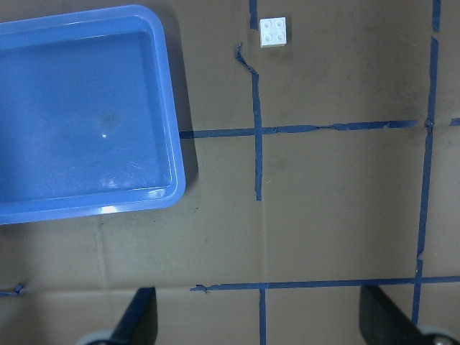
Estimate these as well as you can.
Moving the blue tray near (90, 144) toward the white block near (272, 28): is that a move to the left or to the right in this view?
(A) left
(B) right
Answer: (B) right
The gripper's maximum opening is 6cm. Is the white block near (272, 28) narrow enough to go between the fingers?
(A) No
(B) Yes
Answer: (B) Yes
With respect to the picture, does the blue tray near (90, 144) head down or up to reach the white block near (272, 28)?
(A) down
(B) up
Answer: (B) up
